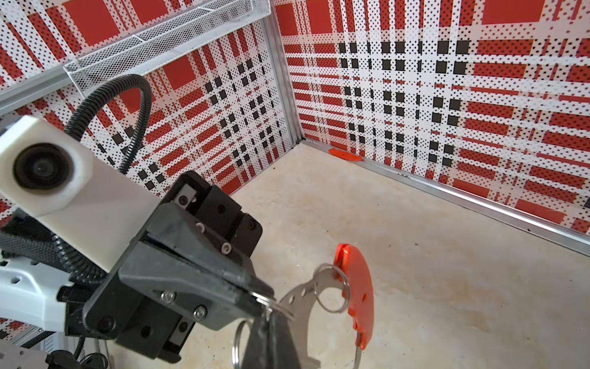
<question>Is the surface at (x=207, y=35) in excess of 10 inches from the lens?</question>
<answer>Yes</answer>
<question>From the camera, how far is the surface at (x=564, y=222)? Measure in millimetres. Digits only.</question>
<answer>533</answer>
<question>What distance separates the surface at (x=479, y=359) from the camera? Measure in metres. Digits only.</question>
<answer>0.386</answer>
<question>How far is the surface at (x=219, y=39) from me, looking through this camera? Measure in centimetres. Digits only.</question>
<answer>66.9</answer>
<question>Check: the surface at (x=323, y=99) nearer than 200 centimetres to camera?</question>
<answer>Yes</answer>
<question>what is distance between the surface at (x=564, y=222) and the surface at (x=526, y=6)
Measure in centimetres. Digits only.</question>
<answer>36.5</answer>
